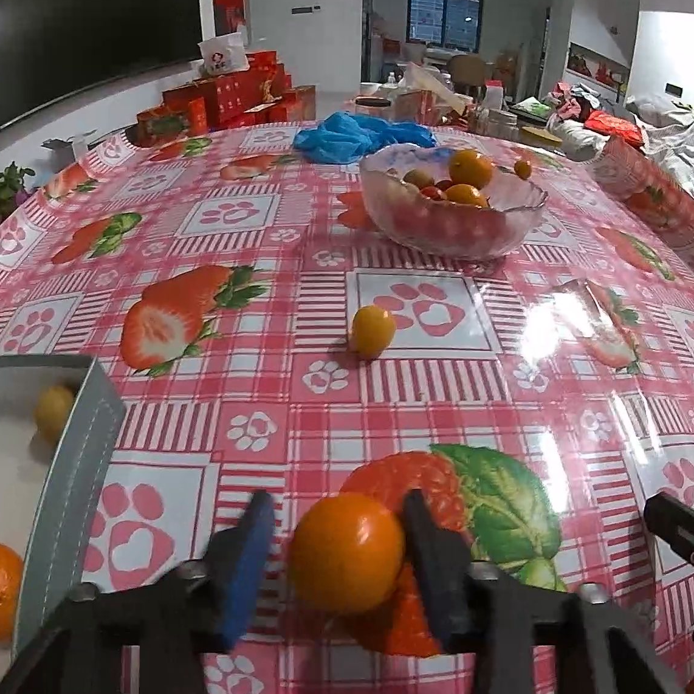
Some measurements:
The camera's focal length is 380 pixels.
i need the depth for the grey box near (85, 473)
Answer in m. 0.116 m from the camera.
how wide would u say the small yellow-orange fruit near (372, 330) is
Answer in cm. It's about 1.9 cm across.
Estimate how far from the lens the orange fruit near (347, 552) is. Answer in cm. About 8.7 cm from the camera.
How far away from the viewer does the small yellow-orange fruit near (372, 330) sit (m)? Estimated at 0.159 m.
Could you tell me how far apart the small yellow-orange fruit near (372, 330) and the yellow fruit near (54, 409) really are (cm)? approx 14.1 cm
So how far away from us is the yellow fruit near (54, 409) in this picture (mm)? Close to 123 mm.
